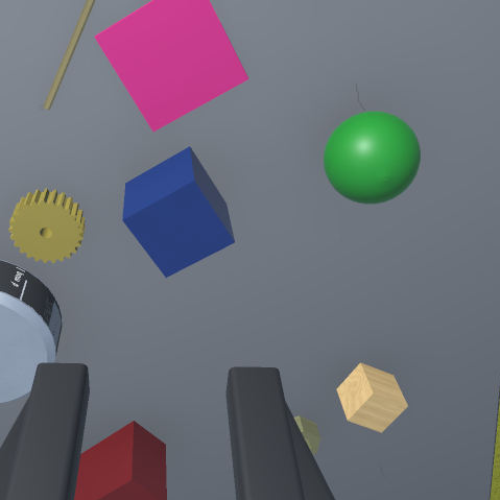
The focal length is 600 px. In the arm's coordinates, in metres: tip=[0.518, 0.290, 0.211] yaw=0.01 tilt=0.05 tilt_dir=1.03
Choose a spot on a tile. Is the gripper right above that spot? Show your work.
Tile: at (171, 57)
Spot straight below the gripper: (154, 55)
Error right in the image ≈ 0.007 m
Error up in the image ≈ 0.000 m
Image right, in the arm's axes = (cos(yaw), sin(yaw)) = (cos(0.01), sin(0.01)) = (1.000, 0.010)
Image up, in the arm's axes = (-sin(yaw), cos(yaw)) = (-0.010, 1.000)
Move = error right × image right + error up × image up = 0.007 × (1.000, 0.010) + 0.000 × (-0.010, 1.000) = (0.007, 0.000) m
New position = tip + move = (0.518, 0.290) + (0.007, 0.000) = (0.525, 0.290) m
Length of the move = √(0.007² + 0.000²) = 0.007 m
Lined up (within 0.02 m)? 0.007 < 0.02, so yes
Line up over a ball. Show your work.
Ball: at (372, 158)
Spot straight below the gripper: (154, 55)
Error right in the image ≈ 0.094 m
Error up in the image ≈ -0.032 m
Image right, in the arm's axes = (cos(yaw), sin(yaw)) = (cos(0.01), sin(0.01)) = (1.000, 0.010)
Image up, in the arm's axes = (-sin(yaw), cos(yaw)) = (-0.010, 1.000)
Move = error right × image right + error up × image up = 0.094 × (1.000, 0.010) + (-0.032) × (-0.010, 1.000) = (0.094, -0.031) m
New position = tip + move = (0.518, 0.290) + (0.094, -0.031) = (0.612, 0.259) m
Length of the move = √(0.094² + (-0.031)²) = 0.099 m
Already lined up (within 0.02 m)? 0.099 ≥ 0.02, so no
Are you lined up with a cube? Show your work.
Cube: at (176, 213)
Spot straight below the gripper: (154, 55)
Error right in the image ≈ 0.010 m
Error up in the image ≈ -0.061 m
Image right, in the arm's axes = (cos(yaw), sin(yaw)) = (cos(0.01), sin(0.01)) = (1.000, 0.010)
Image up, in the arm's axes = (-sin(yaw), cos(yaw)) = (-0.010, 1.000)
Move = error right × image right + error up × image up = 0.010 × (1.000, 0.010) + (-0.061) × (-0.010, 1.000) = (0.011, -0.061) m
New position = tip + move = (0.518, 0.290) + (0.011, -0.061) = (0.529, 0.229) m
Length of the move = √(0.011² + (-0.061)²) = 0.062 m
Lined up (within 0.02 m)? 0.062 ≥ 0.02, so no
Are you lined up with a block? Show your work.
Block: at (123, 468)
Spot straight below the gripper: (154, 55)
Error right in the image ≈ -0.016 m
Error up in the image ≈ -0.248 m
Image right, in the arm's axes = (cos(yaw), sin(yaw)) = (cos(0.01), sin(0.01)) = (1.000, 0.010)
Image up, in the arm's axes = (-sin(yaw), cos(yaw)) = (-0.010, 1.000)
Move = error right × image right + error up × image up = -0.016 × (1.000, 0.010) + (-0.248) × (-0.010, 1.000) = (-0.014, -0.248) m
New position = tip + move = (0.518, 0.290) + (-0.014, -0.248) = (0.504, 0.042) m
Length of the move = √((-0.014)² + (-0.248)²) = 0.248 m
Lined up (within 0.02 m)? 0.248 ≥ 0.02, so no
